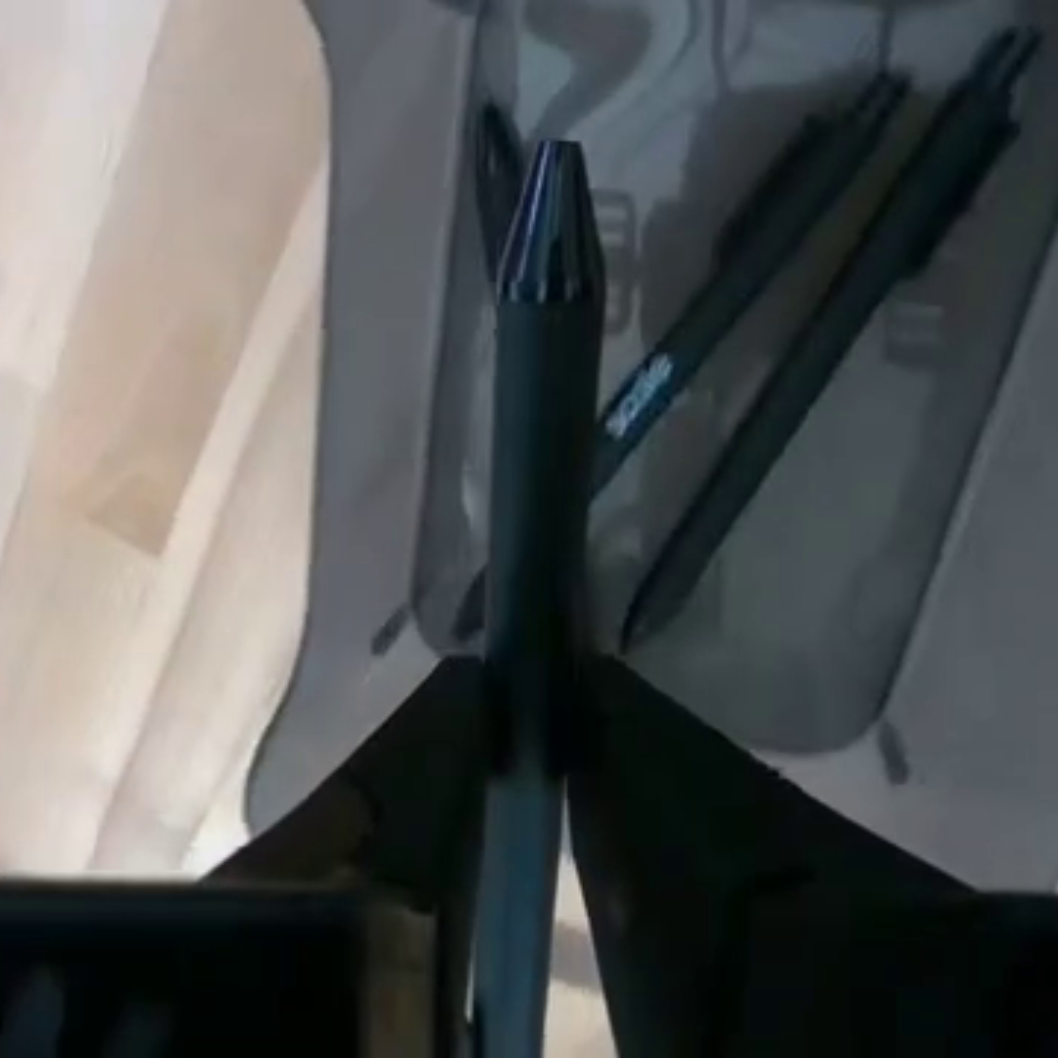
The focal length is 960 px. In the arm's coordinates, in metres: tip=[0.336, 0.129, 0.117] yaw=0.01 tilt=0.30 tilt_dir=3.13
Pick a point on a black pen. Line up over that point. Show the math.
Black pen: at (536, 442)
Where the gripper would land: (523, 703)
Error right in the picture ~ 0.002 m
Error up in the picture ~ 0.033 m
Picture right, in the arm's axes = (cos(yaw), sin(yaw)) = (cos(0.01), sin(0.01)) = (1.000, 0.010)
Picture up, in the arm's axes = (-sin(yaw), cos(yaw)) = (-0.010, 1.000)
Move = error right * picture right + error up * picture up = 0.002 * (1.000, 0.010) + 0.033 * (-0.010, 1.000) = (0.002, 0.033) m
Goal = tip + move = (0.336, 0.129) + (0.002, 0.033) = (0.338, 0.162) m
Distance to move = sqrt(0.002**2 + 0.033**2) = 0.033 m
Already lined up (within 0.02 m)? 0.033 >= 0.02, so no
